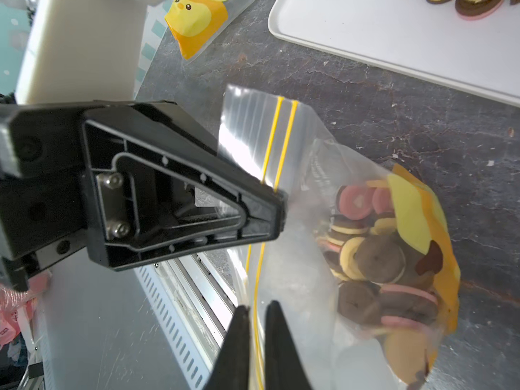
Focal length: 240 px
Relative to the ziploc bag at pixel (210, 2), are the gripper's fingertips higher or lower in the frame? lower
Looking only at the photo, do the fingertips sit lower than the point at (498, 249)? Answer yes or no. yes
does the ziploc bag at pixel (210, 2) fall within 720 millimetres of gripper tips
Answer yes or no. yes
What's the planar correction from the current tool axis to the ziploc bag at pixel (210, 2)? left by 70 millimetres and up by 158 millimetres
